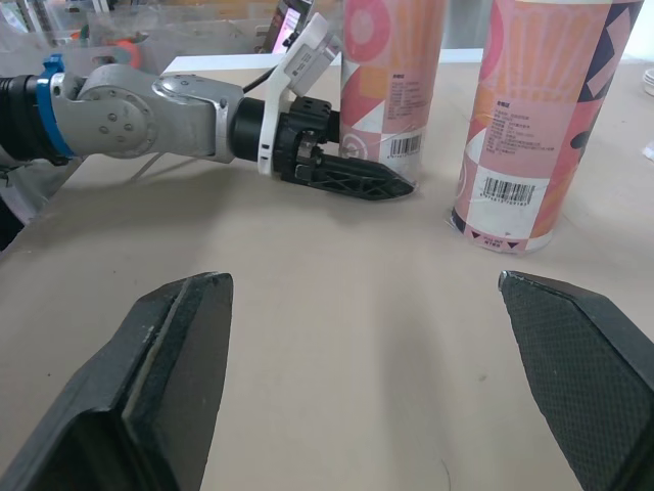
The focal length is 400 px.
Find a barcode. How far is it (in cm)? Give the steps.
Pixel: (514, 193)
Endpoints: (484, 187), (531, 196)
Apparent size = sqrt((531 - 484)^2 + (196 - 187)^2) = 48 px
Real size: about 2.6 cm
Depth = focal length * real size / apparent size = 400 * 2.6 / 48 = 21.7 cm
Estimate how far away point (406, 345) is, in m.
0.19
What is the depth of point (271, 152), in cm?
28.8
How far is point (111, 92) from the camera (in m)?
0.27
